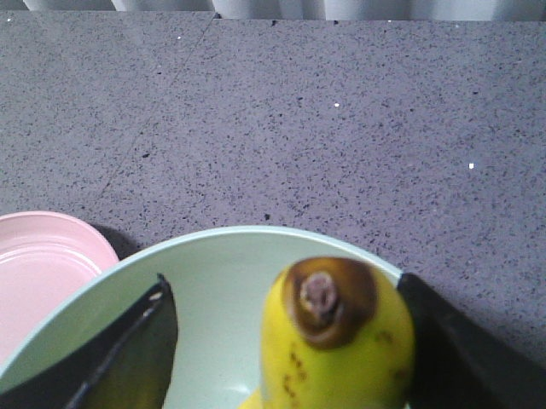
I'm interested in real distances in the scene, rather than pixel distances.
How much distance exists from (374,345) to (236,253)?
0.11 metres

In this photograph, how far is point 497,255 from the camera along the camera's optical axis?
0.817ft

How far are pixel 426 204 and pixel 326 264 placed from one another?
8.43 inches

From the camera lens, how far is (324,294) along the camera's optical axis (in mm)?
78

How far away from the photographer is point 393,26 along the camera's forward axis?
39.6 cm

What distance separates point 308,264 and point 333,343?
1.6 cm

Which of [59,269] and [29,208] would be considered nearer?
[59,269]

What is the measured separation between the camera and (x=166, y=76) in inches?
16.58

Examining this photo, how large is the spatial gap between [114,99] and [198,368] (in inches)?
11.75

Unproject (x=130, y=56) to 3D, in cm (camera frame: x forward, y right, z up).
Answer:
(45.5, -15.8, 15.1)

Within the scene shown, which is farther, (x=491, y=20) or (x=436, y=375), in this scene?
(x=491, y=20)

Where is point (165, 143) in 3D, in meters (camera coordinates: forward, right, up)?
(0.363, -0.097, 0.045)

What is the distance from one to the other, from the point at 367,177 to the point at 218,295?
15.0 cm

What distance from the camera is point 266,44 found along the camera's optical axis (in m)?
0.42

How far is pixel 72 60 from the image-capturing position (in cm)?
47.3

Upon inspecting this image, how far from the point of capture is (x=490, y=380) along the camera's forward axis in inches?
2.68

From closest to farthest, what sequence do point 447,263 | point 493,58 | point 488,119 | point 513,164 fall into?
point 447,263, point 513,164, point 488,119, point 493,58

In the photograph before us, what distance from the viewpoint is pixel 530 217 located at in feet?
0.85

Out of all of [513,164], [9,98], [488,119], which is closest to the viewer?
[513,164]

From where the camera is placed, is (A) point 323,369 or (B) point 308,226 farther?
(B) point 308,226

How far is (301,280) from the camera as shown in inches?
3.18

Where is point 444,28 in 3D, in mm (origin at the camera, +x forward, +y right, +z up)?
(380, 152, 151)

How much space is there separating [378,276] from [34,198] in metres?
0.35
